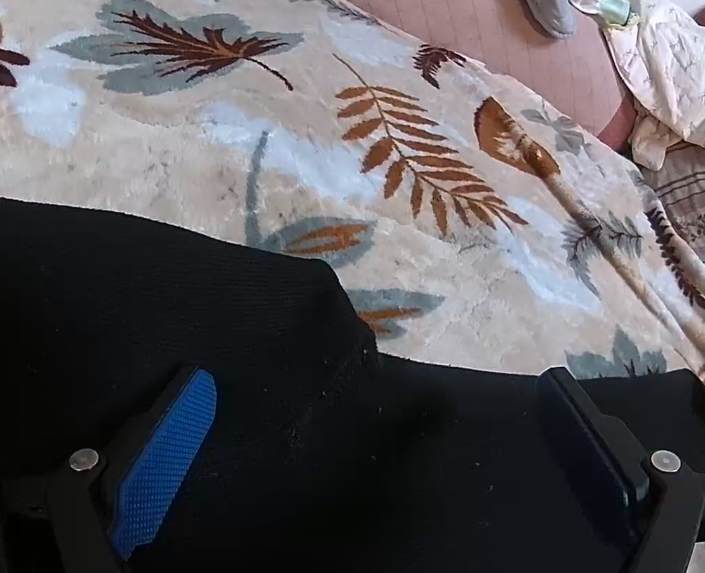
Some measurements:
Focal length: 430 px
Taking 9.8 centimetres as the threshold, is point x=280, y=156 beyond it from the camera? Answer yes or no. Yes
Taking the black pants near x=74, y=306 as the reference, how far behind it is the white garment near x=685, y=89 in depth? 39.2 centimetres
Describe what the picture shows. A gripper with a blue textured pad is held over black fabric on a beige blanket printed with leaves, with pink fabric and a white patterned cloth at the upper right.
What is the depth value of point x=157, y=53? 19.9 centimetres
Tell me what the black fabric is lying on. the leaf-patterned blanket
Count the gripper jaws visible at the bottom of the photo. There are two gripper jaws.
